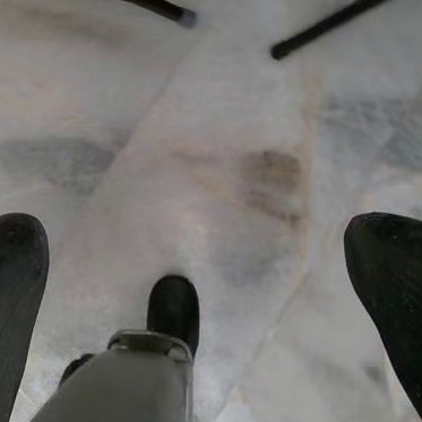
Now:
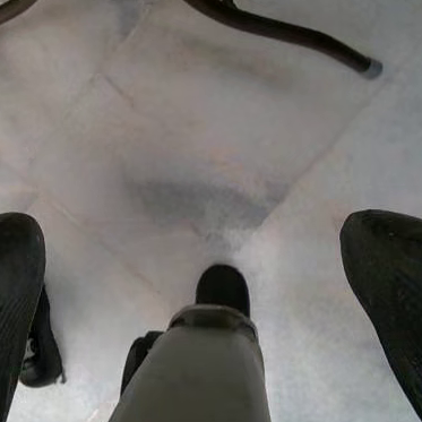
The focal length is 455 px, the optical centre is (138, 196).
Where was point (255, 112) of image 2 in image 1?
[94, 68]
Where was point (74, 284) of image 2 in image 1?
out of view
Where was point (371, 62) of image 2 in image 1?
[185, 12]
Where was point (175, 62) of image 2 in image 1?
[20, 31]
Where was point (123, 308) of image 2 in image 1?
out of view
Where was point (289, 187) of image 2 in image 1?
[130, 130]
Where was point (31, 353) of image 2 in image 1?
out of view
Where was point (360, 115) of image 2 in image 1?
[185, 60]
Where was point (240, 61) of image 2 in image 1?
[77, 24]
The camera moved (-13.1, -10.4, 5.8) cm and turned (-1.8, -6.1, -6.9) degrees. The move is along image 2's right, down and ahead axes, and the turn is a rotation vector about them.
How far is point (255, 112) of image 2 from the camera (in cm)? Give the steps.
Match in image 1: (94, 68)
Lens distortion: small
Corrected for the turn = (94, 68) rotated by (1.8, 6.1, 6.9) degrees = (159, 51)
Disparity in x = 159 - 255 = -96 px
Pixels from centre = 159 - 138 = 21 px
Depth = (focal length × move right - pixels from centre × move ahead) / disparity = (455 × (-13.1) - 21 × 5.8) / (-96) = (-5960.5 - 121.8) / (-96) = -6082.3 / (-96) = 63.4 cm
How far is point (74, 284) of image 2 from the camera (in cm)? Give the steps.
Match in image 1: out of view, so can't triangulate
Depth by eye ≈ 65.7 cm
